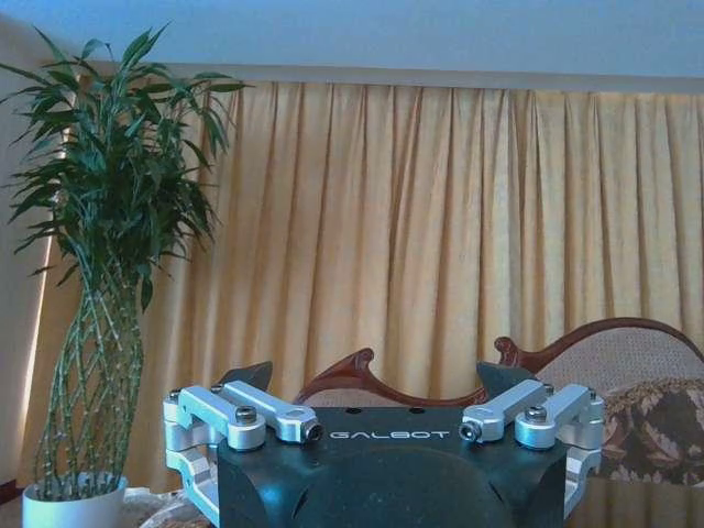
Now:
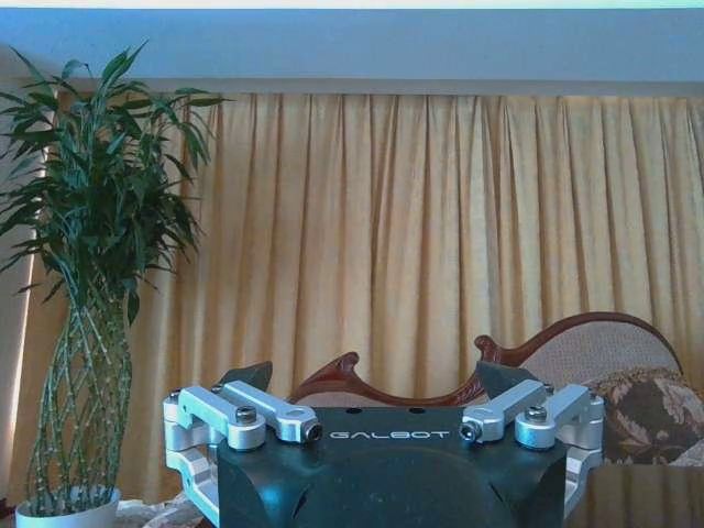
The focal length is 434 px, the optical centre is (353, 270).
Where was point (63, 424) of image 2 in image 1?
[72, 408]
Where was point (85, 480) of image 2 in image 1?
[92, 466]
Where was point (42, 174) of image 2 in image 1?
[61, 156]
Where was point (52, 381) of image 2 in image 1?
[63, 365]
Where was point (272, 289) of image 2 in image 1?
[287, 282]
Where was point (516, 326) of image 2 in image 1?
[537, 328]
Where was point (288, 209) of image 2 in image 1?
[306, 200]
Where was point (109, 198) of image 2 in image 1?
[126, 182]
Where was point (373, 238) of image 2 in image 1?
[392, 233]
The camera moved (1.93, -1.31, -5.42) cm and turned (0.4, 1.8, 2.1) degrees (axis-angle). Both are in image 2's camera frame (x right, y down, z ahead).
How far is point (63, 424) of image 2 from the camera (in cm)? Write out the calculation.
In image 1: (72, 408)
Lens distortion: small
Without the rotation = (72, 408) rotated by (-0.4, -1.8, -2.1) degrees = (57, 425)
Shift in x = 57 - 63 = -6 px, too small to triangulate
Depth by eye ≈ 159.3 cm
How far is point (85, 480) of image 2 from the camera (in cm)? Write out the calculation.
In image 1: (92, 466)
Lens distortion: small
Without the rotation = (92, 466) rotated by (-0.4, -1.8, -2.1) degrees = (80, 483)
Shift in x = 80 - 85 = -5 px, too small to triangulate
Depth by eye ≈ 164.4 cm
